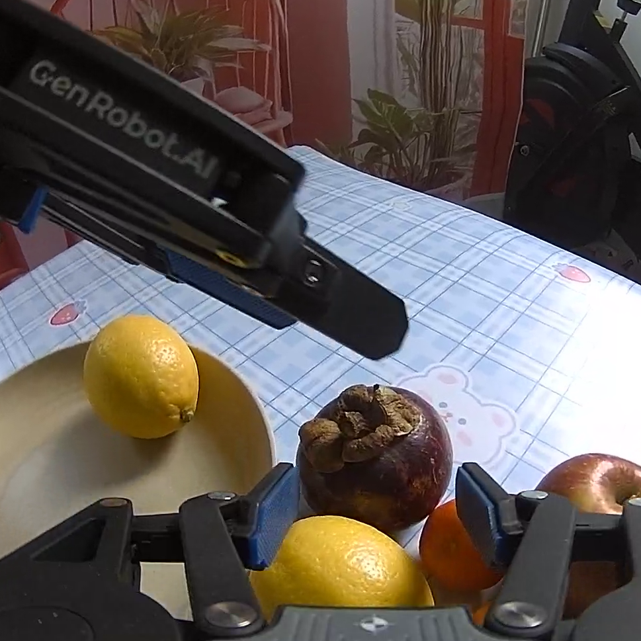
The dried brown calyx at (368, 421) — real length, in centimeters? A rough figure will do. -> about 4 centimeters
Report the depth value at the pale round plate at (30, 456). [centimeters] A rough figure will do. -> about 21 centimeters
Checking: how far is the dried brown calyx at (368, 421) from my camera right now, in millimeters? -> about 168 millimeters
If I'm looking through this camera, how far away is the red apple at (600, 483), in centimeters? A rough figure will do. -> about 15 centimeters
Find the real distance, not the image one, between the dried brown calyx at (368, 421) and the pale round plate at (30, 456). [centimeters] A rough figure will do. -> about 18 centimeters
